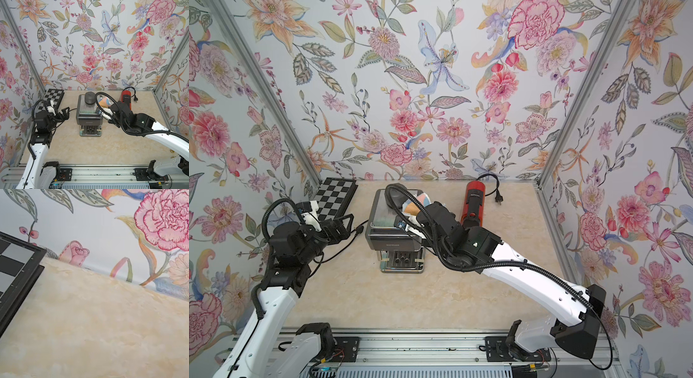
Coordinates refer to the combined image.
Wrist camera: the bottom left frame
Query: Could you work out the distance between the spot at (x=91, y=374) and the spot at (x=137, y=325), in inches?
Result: 5.5 in
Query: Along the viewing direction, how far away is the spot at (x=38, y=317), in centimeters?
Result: 45.3 cm
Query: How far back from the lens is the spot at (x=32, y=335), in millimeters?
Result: 423 mm
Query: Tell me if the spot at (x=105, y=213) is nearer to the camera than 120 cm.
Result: yep
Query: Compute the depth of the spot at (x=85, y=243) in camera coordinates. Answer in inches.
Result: 22.3 in
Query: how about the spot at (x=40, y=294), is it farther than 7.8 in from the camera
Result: yep
